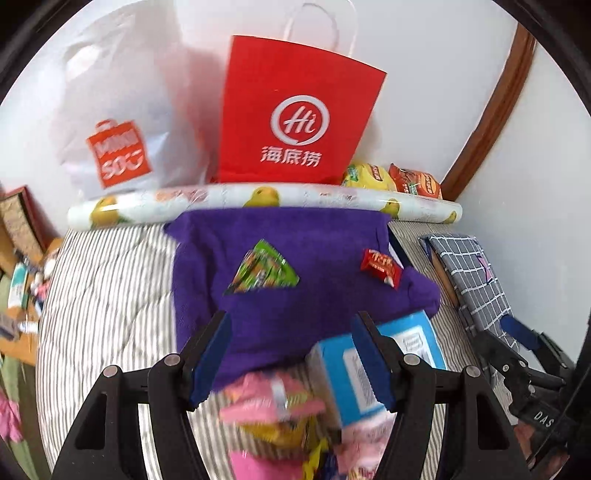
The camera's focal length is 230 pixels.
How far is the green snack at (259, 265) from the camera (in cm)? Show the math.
Real size ≈ 5.8 cm
Opposite edges: (257, 243), (262, 288)
Size in the image = √((262 - 257)² + (288 - 243)²) = 45 px
Distance = focal length × real size / size in the image = 230 × 5.8 / 45 = 29.6 cm
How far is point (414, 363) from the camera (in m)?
0.07
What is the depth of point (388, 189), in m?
0.46
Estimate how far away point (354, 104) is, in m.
0.27
